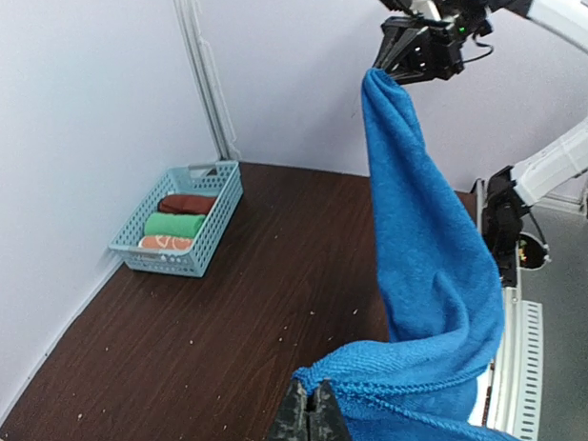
how far between the spot at 293,105 and the spot at 510,372
(in centimeters)

roughly 72.6cm

Is the spot at 510,372 more distant from the camera than 23cm?

yes

i need the depth for the spot at 82,257
(in centimeters)

roughly 59.4cm

Which is farther out, the spot at 287,3 or the spot at 293,105?

the spot at 293,105

